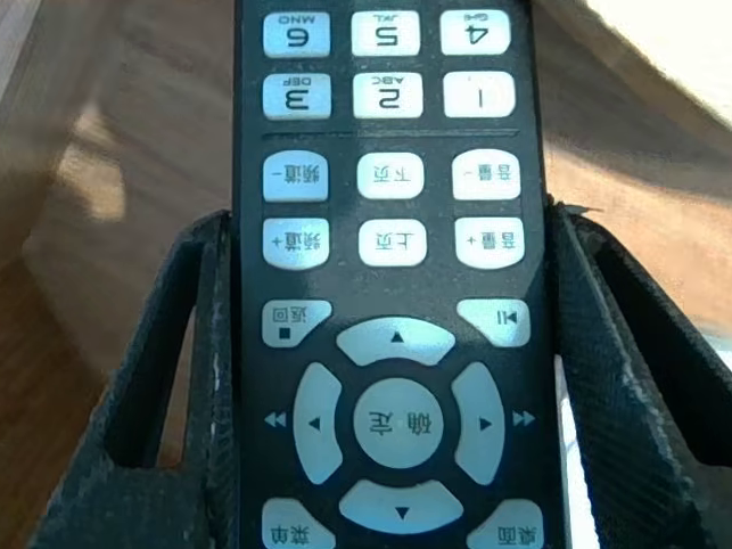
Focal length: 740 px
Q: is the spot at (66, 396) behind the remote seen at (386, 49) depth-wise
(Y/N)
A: Y
